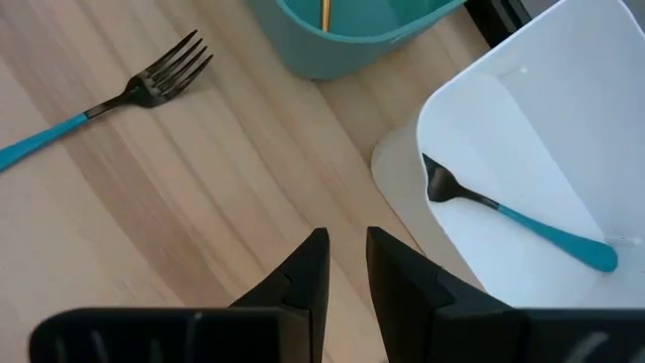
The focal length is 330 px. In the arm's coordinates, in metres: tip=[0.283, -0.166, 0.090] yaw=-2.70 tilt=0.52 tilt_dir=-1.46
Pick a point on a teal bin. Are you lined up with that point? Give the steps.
Teal bin: at (375, 24)
Spot straight below the gripper: (309, 231)
Gap right in the image ≈ 0.043 m
Gap up in the image ≈ 0.139 m
Image right, in the arm's axes = (cos(yaw), sin(yaw)) = (cos(-2.70), sin(-2.70)) = (-0.904, -0.427)
Image up, in the arm's axes = (-sin(yaw), cos(yaw)) = (0.427, -0.904)
Move = gap right × image right + gap up × image up = 0.043 × (-0.904, -0.427) + 0.139 × (0.427, -0.904) = (0.020, -0.144) m
New position = tip + move = (0.283, -0.166) + (0.020, -0.144) = (0.303, -0.310) m
Distance to move = √(0.020² + (-0.144)²) = 0.145 m
Lined up (within 0.02 m)? 0.145 ≥ 0.02, so no
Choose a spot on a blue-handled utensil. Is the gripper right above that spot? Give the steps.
Blue-handled utensil: at (597, 255)
Spot straight below the gripper: (309, 231)
Gap right in the image ≈ 0.211 m
Gap up in the image ≈ -0.019 m
Image right, in the arm's axes = (cos(yaw), sin(yaw)) = (cos(-2.70), sin(-2.70)) = (-0.904, -0.427)
Image up, in the arm's axes = (-sin(yaw), cos(yaw)) = (0.427, -0.904)
Move = gap right × image right + gap up × image up = 0.211 × (-0.904, -0.427) + (-0.019) × (0.427, -0.904) = (-0.199, -0.073) m
New position = tip + move = (0.283, -0.166) + (-0.199, -0.073) = (0.084, -0.239) m
Distance to move = √((-0.199)² + (-0.073)²) = 0.212 m
Lined up (within 0.02 m)? 0.212 ≥ 0.02, so no
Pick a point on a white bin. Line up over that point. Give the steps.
White bin: at (529, 125)
Spot straight below the gripper: (309, 231)
Gap right in the image ≈ 0.162 m
Gap up in the image ≈ 0.076 m
Image right, in the arm's axes = (cos(yaw), sin(yaw)) = (cos(-2.70), sin(-2.70)) = (-0.904, -0.427)
Image up, in the arm's axes = (-sin(yaw), cos(yaw)) = (0.427, -0.904)
Move = gap right × image right + gap up × image up = 0.162 × (-0.904, -0.427) + 0.076 × (0.427, -0.904) = (-0.114, -0.138) m
New position = tip + move = (0.283, -0.166) + (-0.114, -0.138) = (0.169, -0.304) m
Distance to move = √((-0.114)² + (-0.138)²) = 0.179 m
Lined up before moving (within 0.02 m)? 0.179 ≥ 0.02, so no
